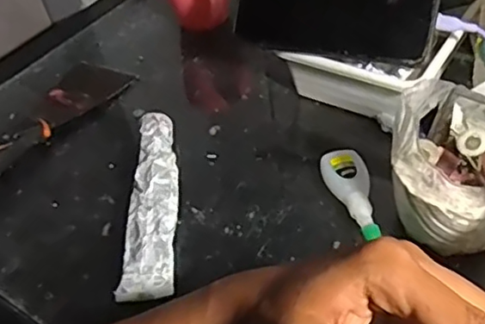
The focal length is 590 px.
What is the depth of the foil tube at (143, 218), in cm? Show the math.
Edge pixels: (153, 111), (142, 300)
True size: about 14.9 cm
Apparent size = sqrt((153 - 142)^2 + (300 - 111)^2) = 189 px
Distance from the camera = focal length * true size / apparent size = 590 * 14.9 / 189 = 46.5 cm
